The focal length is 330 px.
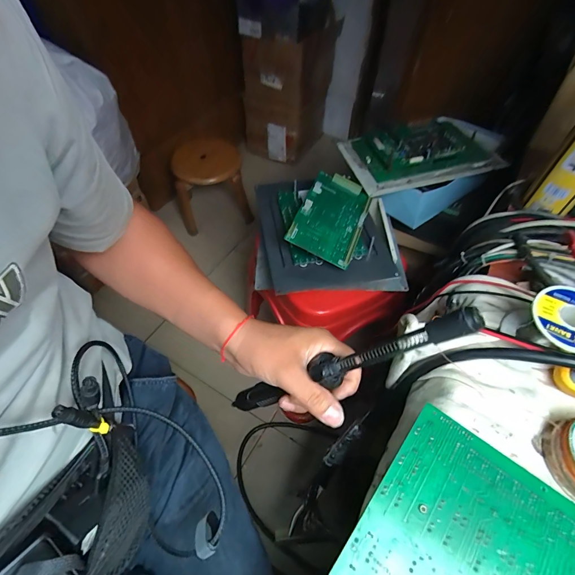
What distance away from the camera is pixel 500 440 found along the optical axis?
298 mm

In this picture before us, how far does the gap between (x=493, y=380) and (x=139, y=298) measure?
377mm

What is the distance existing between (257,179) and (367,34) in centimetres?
72.7

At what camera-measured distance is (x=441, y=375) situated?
358 millimetres

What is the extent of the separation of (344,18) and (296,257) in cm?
133.2

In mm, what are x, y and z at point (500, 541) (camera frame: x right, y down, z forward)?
(160, 191, 248)

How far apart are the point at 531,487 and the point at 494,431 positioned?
0.046 m

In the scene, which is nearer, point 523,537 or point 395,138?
point 523,537

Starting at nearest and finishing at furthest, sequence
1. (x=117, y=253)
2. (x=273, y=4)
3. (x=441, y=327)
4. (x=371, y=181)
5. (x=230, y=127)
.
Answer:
(x=441, y=327), (x=117, y=253), (x=371, y=181), (x=273, y=4), (x=230, y=127)

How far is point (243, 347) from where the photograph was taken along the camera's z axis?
1.035 feet

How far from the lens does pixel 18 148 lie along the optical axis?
172 mm

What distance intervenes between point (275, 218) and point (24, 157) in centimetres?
51.4

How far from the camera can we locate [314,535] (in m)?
0.515

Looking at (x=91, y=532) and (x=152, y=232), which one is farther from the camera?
(x=152, y=232)

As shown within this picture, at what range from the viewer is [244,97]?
142.0cm

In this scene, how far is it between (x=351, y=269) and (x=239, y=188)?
0.944 meters

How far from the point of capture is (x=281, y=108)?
1323 mm

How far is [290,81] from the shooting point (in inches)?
49.96

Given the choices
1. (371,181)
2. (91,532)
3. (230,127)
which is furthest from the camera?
(230,127)

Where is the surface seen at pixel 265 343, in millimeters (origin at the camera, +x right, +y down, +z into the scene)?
(-20, 52, 308)

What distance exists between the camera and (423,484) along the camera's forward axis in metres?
0.270

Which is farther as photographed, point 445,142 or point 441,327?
point 445,142

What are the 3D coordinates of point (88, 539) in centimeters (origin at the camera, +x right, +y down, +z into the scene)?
(-15.5, 19.6, 25.7)
